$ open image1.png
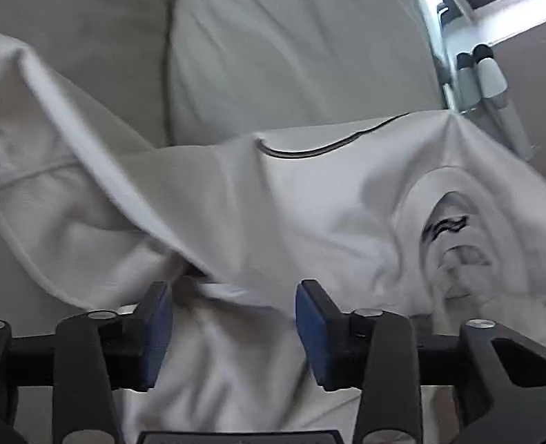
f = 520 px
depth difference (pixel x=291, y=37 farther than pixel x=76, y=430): 0.304 m
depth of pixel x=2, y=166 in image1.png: 0.180 m
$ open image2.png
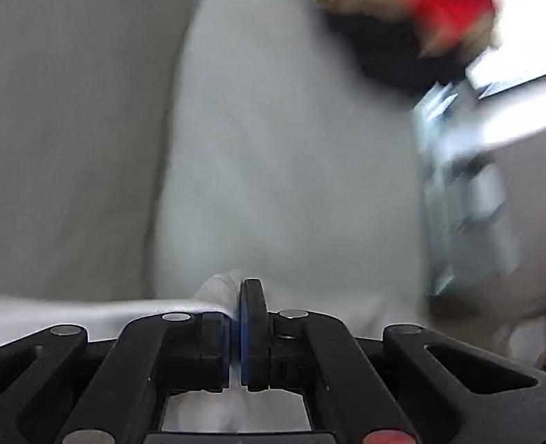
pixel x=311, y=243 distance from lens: 0.408 m
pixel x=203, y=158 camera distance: 0.394 m
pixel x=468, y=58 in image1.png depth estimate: 0.871 m
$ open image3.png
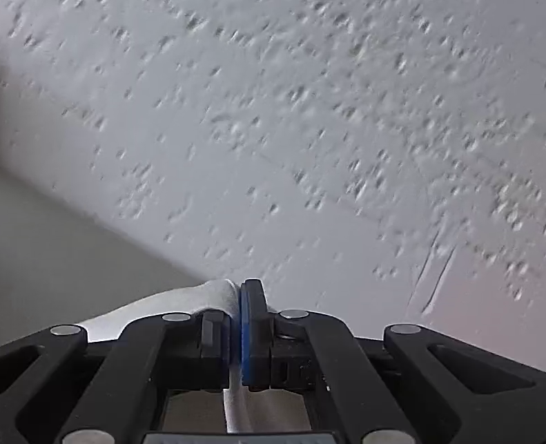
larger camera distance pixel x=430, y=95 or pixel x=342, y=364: Pixel x=430, y=95
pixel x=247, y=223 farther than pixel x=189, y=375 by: 0.593 m
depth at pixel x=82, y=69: 0.626 m
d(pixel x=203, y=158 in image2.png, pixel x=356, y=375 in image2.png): 0.326 m
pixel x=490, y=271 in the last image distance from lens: 0.725 m
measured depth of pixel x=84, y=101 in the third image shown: 0.639 m
